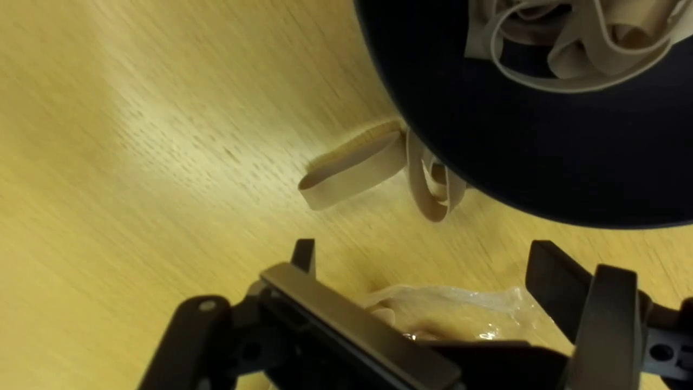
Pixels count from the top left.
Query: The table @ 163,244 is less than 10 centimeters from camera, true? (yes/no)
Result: No.
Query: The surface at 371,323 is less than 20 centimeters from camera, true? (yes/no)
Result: Yes.
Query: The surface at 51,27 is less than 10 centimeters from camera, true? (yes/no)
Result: No.
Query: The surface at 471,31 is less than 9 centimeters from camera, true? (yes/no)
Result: No.
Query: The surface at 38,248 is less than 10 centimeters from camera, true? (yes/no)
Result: No.
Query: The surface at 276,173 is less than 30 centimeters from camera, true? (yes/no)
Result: Yes.
